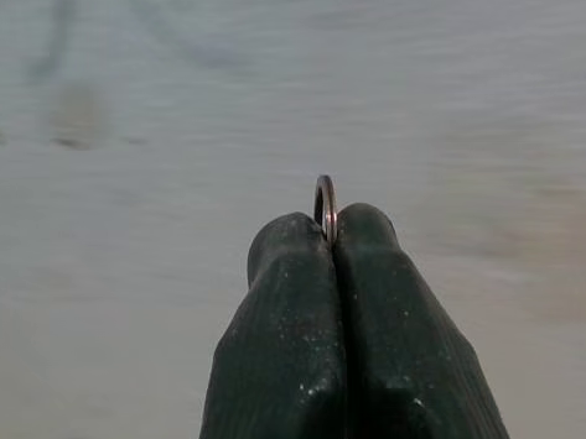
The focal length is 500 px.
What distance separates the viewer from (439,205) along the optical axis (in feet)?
0.567

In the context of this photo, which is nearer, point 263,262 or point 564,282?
point 263,262

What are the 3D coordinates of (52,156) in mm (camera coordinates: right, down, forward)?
(-92, -24, 188)

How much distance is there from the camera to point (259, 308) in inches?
2.64

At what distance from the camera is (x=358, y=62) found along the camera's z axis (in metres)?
0.154

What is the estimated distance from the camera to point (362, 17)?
14.8 centimetres

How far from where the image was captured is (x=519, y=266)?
0.589 ft

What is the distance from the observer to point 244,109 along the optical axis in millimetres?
168

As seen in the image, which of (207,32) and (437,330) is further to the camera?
(207,32)

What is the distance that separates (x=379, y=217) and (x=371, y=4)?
0.264ft

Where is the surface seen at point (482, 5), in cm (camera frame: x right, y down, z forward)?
(5.4, -6.1, 14.0)

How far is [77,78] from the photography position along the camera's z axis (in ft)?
0.560

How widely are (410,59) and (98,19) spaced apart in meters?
0.101

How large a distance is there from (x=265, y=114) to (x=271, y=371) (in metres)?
0.121

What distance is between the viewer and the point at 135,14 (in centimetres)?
15.7

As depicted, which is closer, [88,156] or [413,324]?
[413,324]
